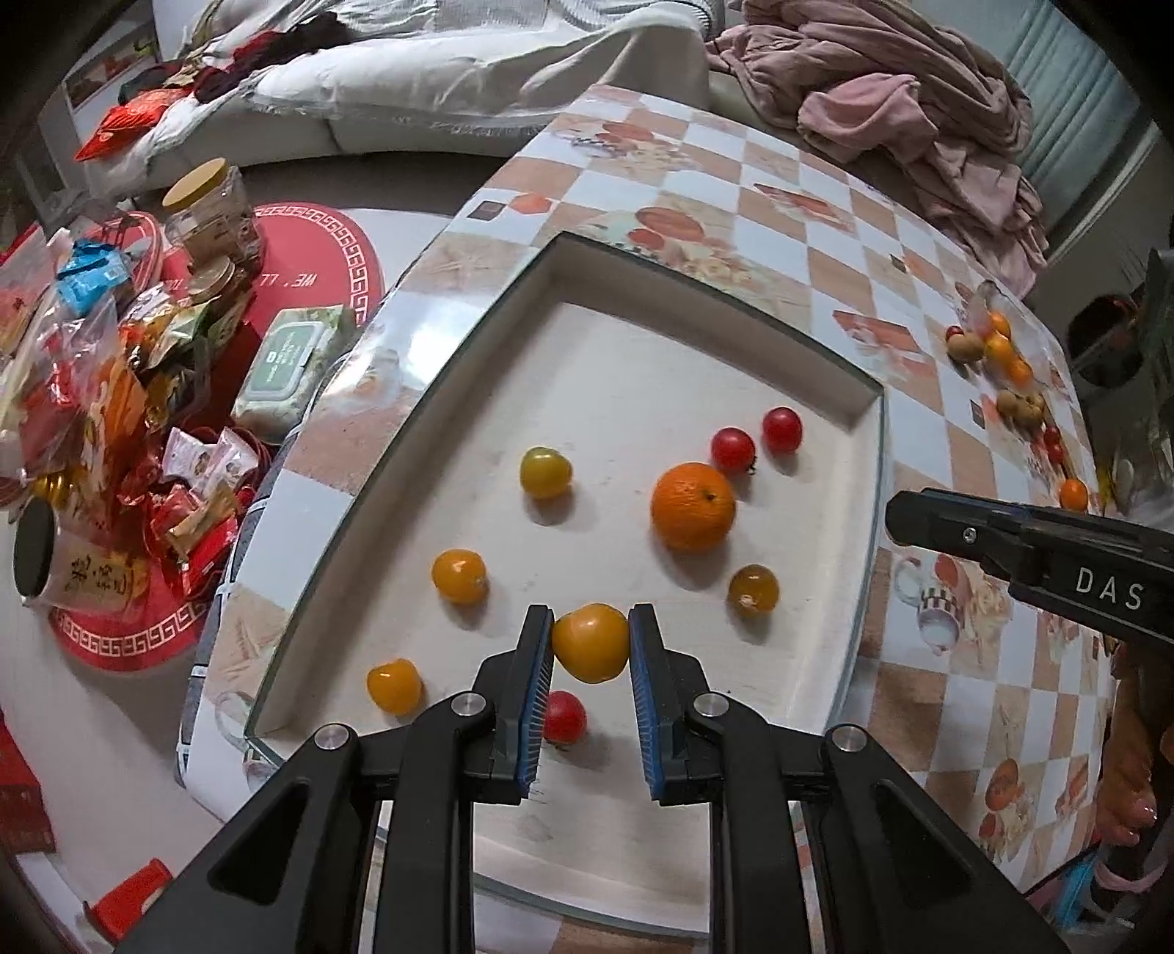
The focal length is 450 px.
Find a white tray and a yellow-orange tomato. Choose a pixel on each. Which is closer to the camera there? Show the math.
White tray: at (609, 359), depth ≈ 23.3 cm
Yellow-orange tomato: at (458, 571), depth ≈ 16.5 cm
Compare the depths: 16.5 < 23.3
Answer: yellow-orange tomato
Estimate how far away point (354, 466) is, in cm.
19.7
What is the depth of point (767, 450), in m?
0.23
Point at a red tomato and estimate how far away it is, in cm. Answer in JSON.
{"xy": [780, 425], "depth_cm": 21.2}
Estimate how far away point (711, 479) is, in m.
0.18
